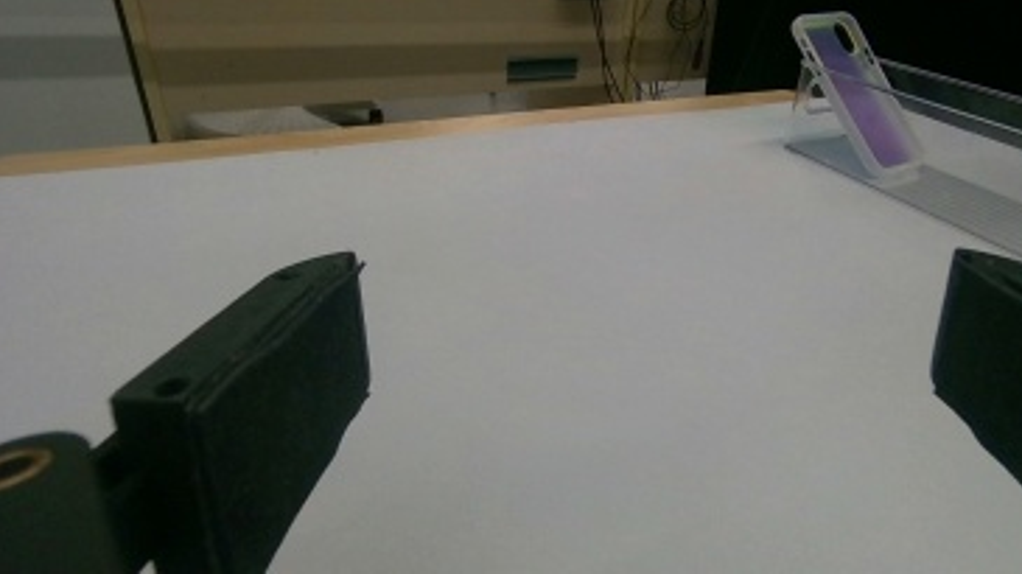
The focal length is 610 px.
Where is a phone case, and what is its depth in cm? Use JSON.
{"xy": [827, 35], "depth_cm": 50.5}
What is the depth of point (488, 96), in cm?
161.8
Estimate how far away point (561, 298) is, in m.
0.292
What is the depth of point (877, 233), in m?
0.387
